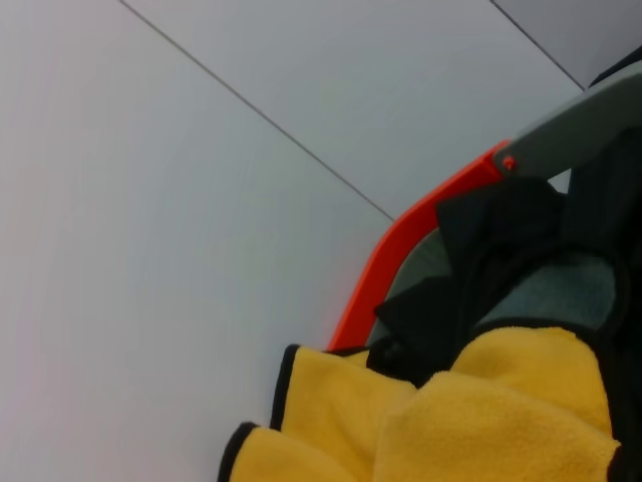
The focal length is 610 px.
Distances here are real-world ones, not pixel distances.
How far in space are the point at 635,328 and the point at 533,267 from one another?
61mm

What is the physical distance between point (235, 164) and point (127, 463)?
0.223 m

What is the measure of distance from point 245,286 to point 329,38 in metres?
0.273

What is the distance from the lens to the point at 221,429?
1.262 ft

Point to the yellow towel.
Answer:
(471,413)

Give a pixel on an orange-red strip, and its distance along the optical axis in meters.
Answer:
(402, 252), 0.468 meters

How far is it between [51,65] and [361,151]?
252 mm

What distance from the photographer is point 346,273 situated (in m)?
0.477

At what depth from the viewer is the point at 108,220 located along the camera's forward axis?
39.8 cm

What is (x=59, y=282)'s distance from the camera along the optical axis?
367mm

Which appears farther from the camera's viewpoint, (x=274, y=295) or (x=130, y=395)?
(x=274, y=295)

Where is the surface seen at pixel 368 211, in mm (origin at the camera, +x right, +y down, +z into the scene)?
(46, -27, 513)

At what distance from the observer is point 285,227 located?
0.465 m

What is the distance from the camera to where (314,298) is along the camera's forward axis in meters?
0.455

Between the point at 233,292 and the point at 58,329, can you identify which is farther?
the point at 233,292

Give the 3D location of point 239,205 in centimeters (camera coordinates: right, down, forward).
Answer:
(-5.6, -2.9, 45.2)

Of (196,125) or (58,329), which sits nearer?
(58,329)

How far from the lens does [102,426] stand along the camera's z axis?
13.78 inches

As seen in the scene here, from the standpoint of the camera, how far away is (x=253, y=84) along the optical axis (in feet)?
1.661
